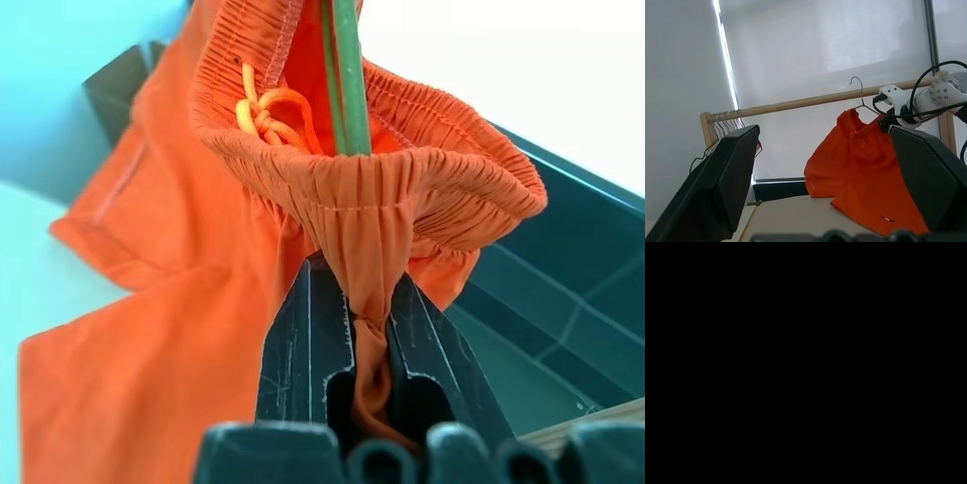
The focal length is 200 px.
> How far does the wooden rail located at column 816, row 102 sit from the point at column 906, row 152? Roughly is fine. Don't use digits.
Twenty-one inches
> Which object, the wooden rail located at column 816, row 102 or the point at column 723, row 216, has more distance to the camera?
The wooden rail located at column 816, row 102
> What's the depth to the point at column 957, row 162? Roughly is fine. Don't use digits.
Three inches
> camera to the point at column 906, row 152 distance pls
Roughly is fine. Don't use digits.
Four inches
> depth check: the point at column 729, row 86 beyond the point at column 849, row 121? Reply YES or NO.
YES
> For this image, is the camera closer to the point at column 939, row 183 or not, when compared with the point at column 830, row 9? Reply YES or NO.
YES
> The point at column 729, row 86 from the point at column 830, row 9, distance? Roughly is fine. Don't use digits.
Thirty-three inches
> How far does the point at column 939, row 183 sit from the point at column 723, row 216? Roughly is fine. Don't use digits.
Three inches
